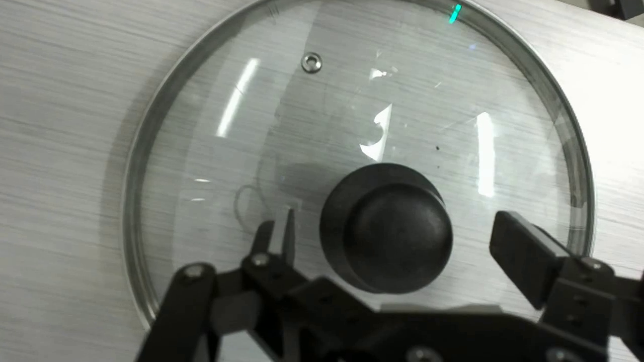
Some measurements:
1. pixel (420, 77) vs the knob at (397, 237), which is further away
Pixel (420, 77)
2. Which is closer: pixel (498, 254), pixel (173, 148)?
Pixel (498, 254)
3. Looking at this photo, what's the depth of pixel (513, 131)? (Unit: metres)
About 0.216m
